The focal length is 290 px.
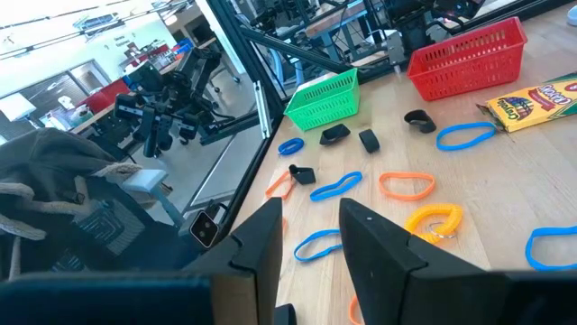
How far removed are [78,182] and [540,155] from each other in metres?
1.38

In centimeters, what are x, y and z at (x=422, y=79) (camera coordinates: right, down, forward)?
(21.2, -12.7, 45.8)

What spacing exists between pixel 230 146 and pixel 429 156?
3.16m

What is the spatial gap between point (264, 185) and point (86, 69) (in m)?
3.98

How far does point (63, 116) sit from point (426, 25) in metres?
3.60

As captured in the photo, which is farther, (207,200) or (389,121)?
(207,200)

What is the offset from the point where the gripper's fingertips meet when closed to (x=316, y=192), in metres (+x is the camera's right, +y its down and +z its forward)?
(0.033, 0.029, 0.320)

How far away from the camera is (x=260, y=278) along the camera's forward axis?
0.06 m

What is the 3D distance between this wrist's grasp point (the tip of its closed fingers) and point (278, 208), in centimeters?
2.1

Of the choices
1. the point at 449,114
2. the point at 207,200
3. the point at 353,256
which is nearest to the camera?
the point at 353,256

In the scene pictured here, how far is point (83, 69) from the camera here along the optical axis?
3470 mm

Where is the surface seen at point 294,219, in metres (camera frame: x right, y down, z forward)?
(0.010, 0.083, 0.409)

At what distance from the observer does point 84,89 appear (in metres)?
3.44

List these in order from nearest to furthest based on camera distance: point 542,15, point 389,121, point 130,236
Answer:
point 389,121, point 542,15, point 130,236

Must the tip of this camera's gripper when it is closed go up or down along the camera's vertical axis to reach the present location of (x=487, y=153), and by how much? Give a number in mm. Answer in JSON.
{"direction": "up", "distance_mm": 26}

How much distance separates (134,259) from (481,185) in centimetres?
132.4

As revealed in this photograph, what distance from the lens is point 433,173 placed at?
35.1cm

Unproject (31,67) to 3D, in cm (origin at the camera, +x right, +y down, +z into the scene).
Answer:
(-277.7, -100.7, 313.7)

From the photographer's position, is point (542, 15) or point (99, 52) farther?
point (99, 52)

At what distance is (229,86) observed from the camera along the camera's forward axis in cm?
470.8

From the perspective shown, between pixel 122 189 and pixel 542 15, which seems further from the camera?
pixel 122 189

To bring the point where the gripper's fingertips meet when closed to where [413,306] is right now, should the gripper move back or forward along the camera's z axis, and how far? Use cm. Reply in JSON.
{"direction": "back", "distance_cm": 5.2}

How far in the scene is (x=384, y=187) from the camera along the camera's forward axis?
1.226 ft

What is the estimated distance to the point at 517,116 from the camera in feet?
1.13

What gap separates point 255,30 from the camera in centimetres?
68.6

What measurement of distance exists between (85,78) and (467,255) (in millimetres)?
4260

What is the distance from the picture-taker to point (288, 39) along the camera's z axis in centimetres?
202.2
